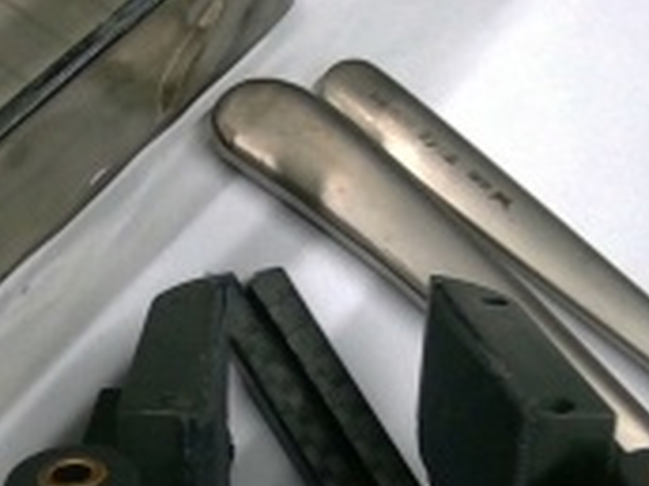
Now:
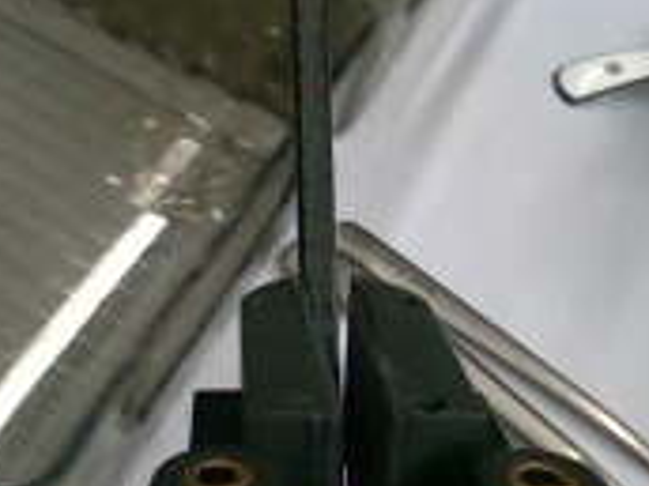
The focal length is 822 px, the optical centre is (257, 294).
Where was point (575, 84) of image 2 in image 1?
out of view
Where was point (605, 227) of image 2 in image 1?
out of view
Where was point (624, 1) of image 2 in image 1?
out of view
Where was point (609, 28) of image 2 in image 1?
out of view
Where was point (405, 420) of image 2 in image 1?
on the gripper
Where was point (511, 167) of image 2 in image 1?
out of view
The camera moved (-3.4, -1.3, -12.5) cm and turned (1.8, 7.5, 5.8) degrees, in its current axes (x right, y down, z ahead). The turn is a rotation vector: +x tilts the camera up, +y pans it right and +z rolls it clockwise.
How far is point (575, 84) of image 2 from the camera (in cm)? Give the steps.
In image 1: out of view, so can't triangulate
Estimated depth ≈ 31.1 cm
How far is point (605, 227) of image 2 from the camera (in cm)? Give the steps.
In image 1: out of view, so can't triangulate
Estimated depth ≈ 28.9 cm
